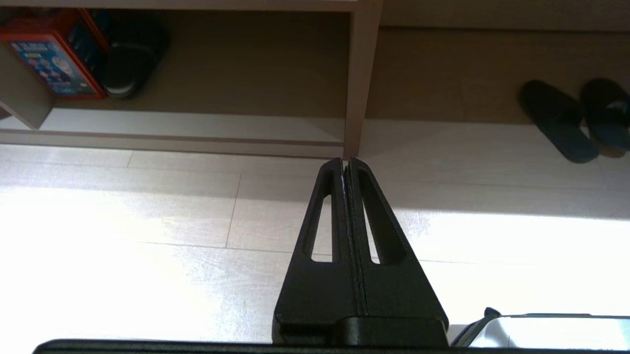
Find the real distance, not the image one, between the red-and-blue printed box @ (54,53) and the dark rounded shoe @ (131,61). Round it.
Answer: 16 cm.
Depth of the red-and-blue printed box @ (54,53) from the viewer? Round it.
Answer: 73 cm.
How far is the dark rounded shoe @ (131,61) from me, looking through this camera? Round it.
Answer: 83 cm.
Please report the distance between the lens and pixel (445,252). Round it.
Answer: 71 cm.
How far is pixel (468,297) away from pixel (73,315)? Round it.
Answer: 83 cm.
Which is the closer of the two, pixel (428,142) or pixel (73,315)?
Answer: Pixel (73,315).
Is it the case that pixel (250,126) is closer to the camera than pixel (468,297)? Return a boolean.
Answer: False
